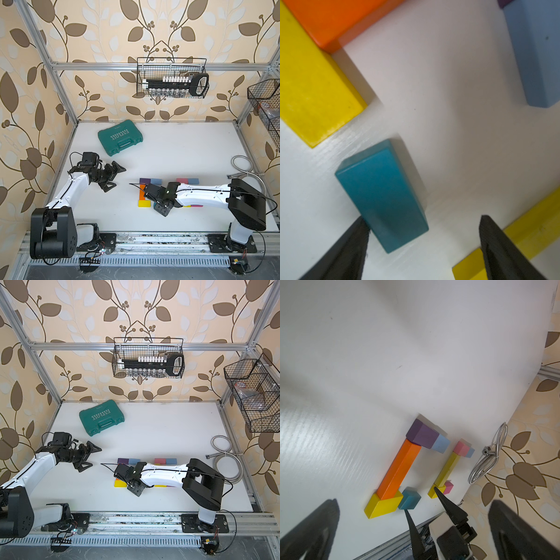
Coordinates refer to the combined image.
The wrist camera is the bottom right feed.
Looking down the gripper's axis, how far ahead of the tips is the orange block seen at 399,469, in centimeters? 10.9
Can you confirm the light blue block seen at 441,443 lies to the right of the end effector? yes
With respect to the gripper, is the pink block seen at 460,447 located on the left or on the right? right
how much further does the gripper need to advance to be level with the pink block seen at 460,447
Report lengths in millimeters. 245
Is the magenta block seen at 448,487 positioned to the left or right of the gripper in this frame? right
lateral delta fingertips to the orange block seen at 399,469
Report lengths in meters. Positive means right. -0.021
